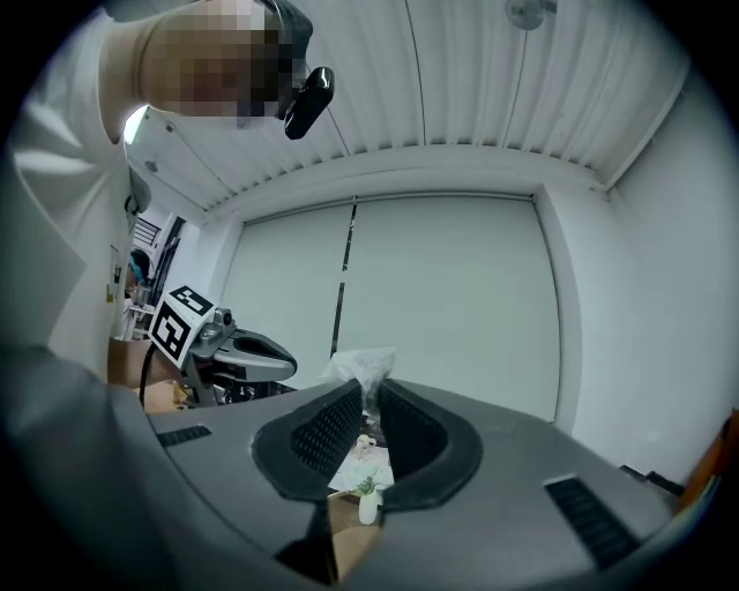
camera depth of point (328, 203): 1.71 meters.
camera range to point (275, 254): 1.73 meters.
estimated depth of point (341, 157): 1.49 meters.
